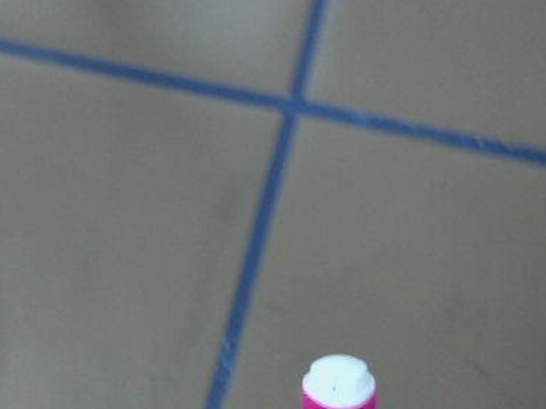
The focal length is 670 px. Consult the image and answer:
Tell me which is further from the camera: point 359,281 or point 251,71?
point 251,71

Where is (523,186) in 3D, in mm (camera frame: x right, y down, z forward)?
(139, -10, 369)

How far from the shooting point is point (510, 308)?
0.345m

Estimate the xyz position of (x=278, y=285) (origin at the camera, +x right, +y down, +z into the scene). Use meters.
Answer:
(0.003, 0.044, 0.360)

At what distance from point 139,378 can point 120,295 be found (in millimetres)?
46

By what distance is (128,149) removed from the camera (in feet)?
1.299

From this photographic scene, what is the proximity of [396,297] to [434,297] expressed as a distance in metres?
0.020

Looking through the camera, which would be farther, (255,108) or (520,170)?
(255,108)

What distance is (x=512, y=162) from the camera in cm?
37.5

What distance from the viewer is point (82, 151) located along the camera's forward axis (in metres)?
0.398

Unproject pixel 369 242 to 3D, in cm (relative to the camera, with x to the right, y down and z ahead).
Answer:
(5.3, 2.1, 36.4)

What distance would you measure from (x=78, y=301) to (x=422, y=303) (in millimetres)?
186

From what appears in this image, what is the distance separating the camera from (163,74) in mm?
415

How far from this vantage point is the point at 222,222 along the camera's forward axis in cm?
37.5

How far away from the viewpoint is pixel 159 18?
430 mm

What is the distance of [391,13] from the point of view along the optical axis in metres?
0.417

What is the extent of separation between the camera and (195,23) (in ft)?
1.398

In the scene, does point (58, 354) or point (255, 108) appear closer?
point (58, 354)

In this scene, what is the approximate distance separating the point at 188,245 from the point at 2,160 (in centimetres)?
12.7

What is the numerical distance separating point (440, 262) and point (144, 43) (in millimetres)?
224

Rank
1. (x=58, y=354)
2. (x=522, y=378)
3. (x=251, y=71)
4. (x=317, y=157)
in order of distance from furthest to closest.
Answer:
1. (x=251, y=71)
2. (x=317, y=157)
3. (x=58, y=354)
4. (x=522, y=378)

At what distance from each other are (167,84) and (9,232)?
12.7 centimetres

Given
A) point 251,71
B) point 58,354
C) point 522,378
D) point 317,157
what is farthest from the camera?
point 251,71
